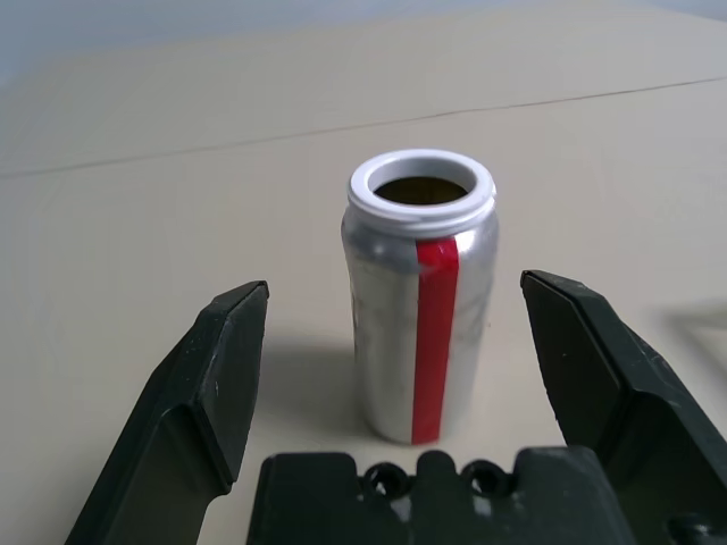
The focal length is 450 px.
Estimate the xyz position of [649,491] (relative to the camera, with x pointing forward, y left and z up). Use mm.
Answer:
(74, -47, -36)

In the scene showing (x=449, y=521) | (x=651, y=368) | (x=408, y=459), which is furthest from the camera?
(x=408, y=459)

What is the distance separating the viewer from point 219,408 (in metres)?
0.09

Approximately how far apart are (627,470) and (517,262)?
195mm

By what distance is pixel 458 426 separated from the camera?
19.4 centimetres

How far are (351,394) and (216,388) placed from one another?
13.0 cm

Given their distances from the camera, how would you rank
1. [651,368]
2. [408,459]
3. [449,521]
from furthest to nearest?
[408,459] > [651,368] > [449,521]

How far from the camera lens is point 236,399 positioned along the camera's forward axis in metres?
0.09

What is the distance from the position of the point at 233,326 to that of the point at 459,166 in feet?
0.29

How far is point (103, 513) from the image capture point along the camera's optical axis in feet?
0.20

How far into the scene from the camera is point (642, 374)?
0.08 metres

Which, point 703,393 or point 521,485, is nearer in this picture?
point 521,485

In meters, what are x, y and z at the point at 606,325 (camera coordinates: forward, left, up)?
(0.088, -0.048, -0.010)

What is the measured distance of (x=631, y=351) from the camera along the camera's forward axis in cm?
8.2

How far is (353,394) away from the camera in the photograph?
20.8 cm

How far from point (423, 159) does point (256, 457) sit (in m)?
0.14

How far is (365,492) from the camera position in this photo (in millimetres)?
58

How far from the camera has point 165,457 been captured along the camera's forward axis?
0.242 ft

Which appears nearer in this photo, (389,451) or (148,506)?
(148,506)

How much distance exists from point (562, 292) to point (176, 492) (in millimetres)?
88

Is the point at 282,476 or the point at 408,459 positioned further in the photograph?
the point at 408,459

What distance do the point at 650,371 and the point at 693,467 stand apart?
0.02 metres

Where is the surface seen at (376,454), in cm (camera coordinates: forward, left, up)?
(18.5, -0.4, -7.5)
